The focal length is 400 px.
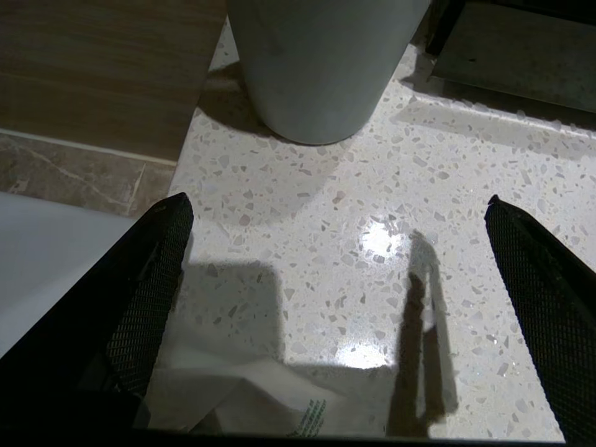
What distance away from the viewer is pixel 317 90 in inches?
5.41

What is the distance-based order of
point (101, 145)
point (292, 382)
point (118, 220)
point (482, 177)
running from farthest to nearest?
point (101, 145) > point (118, 220) > point (482, 177) > point (292, 382)

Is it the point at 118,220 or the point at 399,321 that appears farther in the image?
the point at 118,220

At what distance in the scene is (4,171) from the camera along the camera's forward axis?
45.2cm

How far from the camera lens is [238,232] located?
16.6 centimetres

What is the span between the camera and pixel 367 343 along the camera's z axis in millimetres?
153

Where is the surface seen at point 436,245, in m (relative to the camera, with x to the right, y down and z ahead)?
(0.058, 0.009, 0.167)

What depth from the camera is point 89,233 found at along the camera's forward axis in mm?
402

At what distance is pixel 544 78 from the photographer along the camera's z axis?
16.4cm

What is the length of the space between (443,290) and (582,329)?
0.09 metres

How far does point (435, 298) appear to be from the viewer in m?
0.16

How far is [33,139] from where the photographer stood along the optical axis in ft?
1.53

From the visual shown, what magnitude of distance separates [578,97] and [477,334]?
11.2 cm

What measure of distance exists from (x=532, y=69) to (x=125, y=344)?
177 millimetres

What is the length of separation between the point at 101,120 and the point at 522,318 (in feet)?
1.44

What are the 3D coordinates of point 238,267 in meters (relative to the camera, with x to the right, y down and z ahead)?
(-0.024, 0.018, 0.161)

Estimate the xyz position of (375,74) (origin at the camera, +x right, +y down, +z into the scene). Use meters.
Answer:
(0.027, -0.051, 0.136)

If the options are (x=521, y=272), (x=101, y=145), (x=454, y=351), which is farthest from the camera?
(x=101, y=145)

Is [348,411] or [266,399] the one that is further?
[348,411]

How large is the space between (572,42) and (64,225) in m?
0.43

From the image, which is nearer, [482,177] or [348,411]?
[348,411]

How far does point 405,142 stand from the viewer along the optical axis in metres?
0.18

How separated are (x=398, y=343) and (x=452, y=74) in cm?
11.7
